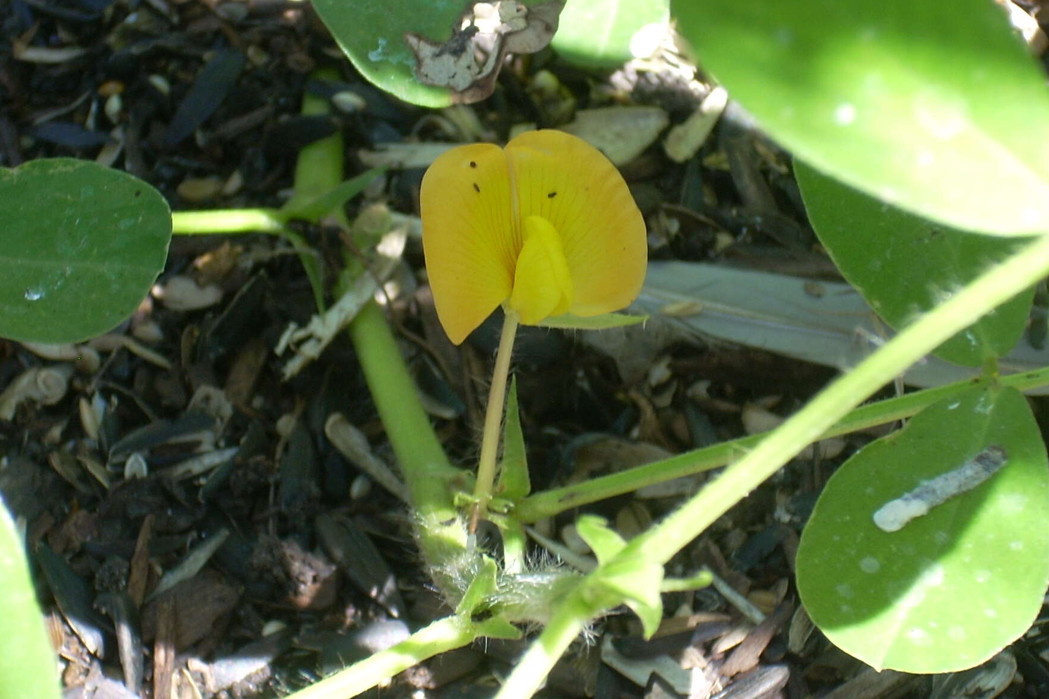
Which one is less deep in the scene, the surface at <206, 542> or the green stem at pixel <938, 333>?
The green stem at pixel <938, 333>
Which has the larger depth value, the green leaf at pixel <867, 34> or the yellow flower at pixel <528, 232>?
The yellow flower
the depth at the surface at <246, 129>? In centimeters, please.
16.9 cm
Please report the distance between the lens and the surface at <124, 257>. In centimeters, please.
12.4 cm
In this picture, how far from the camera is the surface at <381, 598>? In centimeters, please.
15.2 cm
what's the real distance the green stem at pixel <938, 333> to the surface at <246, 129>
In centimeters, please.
10.2 cm
